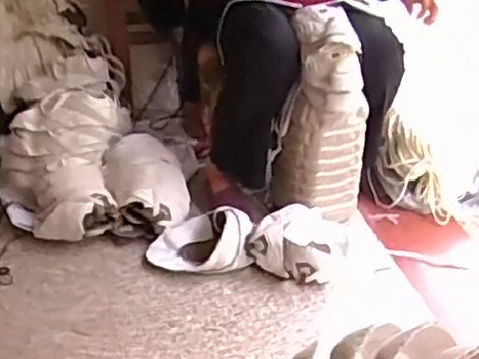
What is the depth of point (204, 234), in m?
1.387
